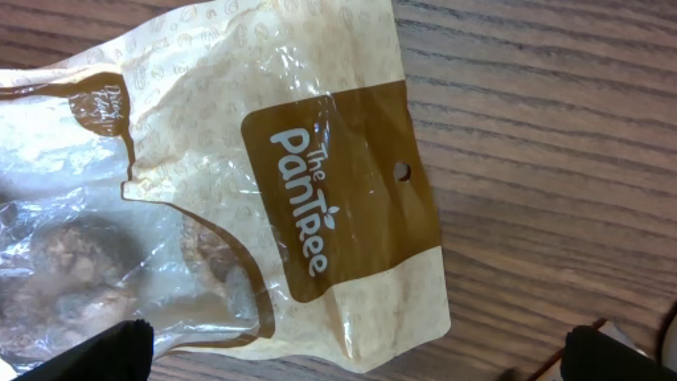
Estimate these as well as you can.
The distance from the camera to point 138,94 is 152 millimetres.
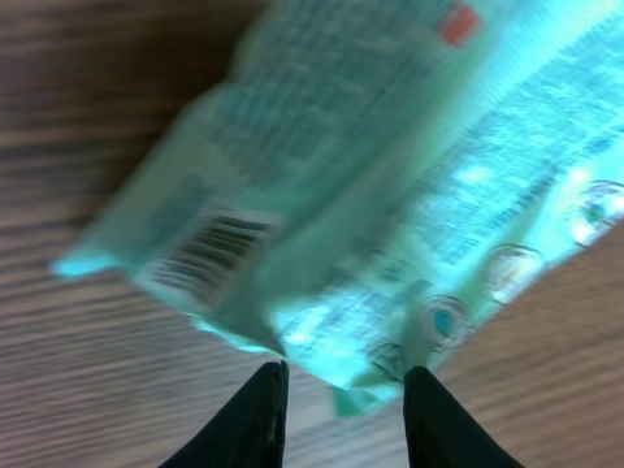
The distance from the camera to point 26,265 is 99 millimetres.
